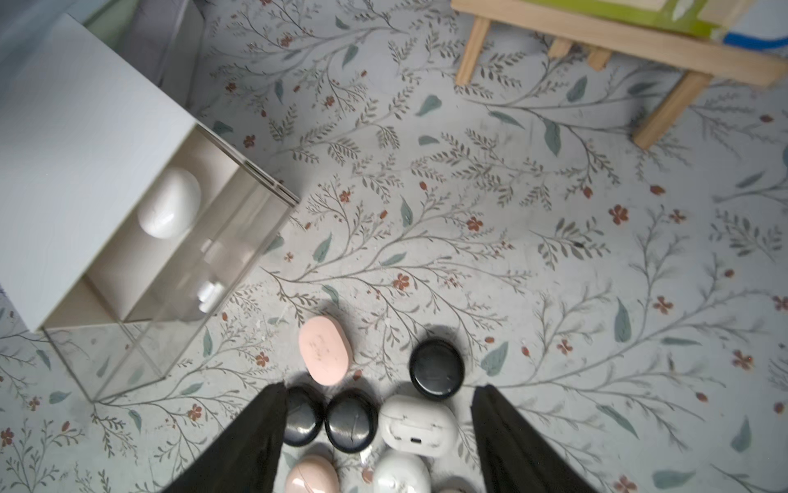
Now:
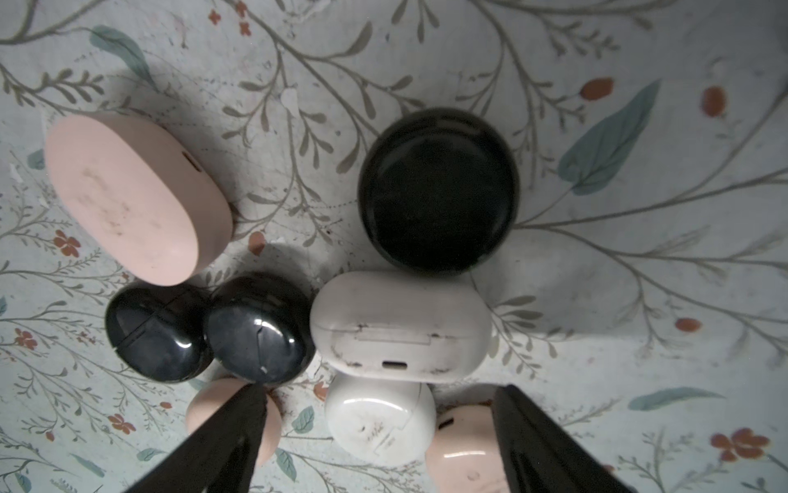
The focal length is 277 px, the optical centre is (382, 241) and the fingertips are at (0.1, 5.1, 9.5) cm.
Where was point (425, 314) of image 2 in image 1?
[430, 415]
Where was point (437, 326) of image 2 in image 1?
[435, 421]
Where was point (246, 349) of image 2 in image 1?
[347, 425]
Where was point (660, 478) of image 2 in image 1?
out of view
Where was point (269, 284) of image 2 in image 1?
[362, 394]
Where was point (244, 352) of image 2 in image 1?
[345, 427]
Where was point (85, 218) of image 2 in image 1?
[307, 351]
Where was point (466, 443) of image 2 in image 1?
out of view
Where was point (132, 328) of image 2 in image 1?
[292, 406]
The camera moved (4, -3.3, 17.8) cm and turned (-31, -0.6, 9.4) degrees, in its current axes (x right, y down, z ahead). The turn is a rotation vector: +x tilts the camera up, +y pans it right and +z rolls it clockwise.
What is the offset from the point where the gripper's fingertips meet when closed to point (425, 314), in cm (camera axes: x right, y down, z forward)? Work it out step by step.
Same point in image 1: (430, 415)
Lens distortion: small, but non-square pixels can throw off triangulation
Estimated depth ≈ 9.4 cm
Right of the camera ≈ 1.5 cm
Down from the camera ≈ 2.3 cm
Offset = (right, down, depth) - fingertips = (1.5, 2.3, 9.4) - (0.1, 5.1, 9.5) = (1.4, -2.8, -0.1) cm
Between the fingers? no
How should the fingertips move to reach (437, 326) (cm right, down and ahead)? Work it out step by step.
Same point in image 1: (435, 421)
Lens distortion: small, but non-square pixels can throw off triangulation
Estimated depth ≈ 9.3 cm
Right of the camera ≈ 1.9 cm
Down from the camera ≈ 2.7 cm
Offset = (right, down, depth) - fingertips = (1.9, 2.7, 9.3) - (0.1, 5.1, 9.5) = (1.8, -2.4, -0.2) cm
Between the fingers? no
